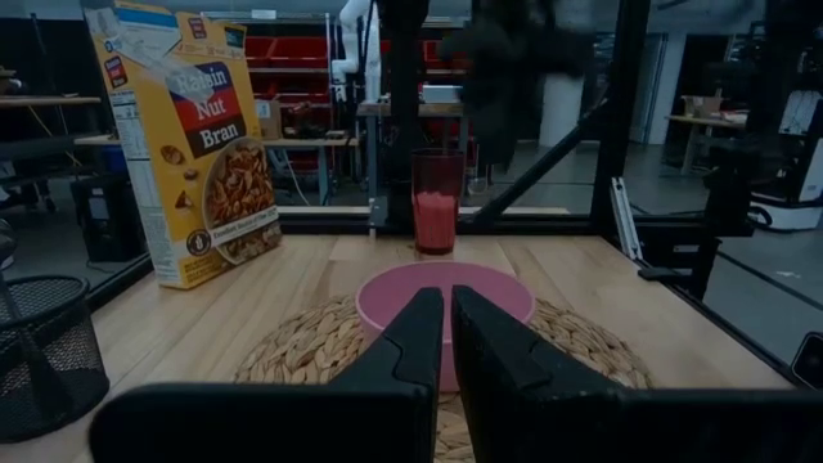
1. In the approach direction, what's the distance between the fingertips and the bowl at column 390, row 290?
approx. 260 mm
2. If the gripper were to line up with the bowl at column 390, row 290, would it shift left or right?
left
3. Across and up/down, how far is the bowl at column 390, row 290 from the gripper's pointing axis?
left: 34 mm and down: 130 mm
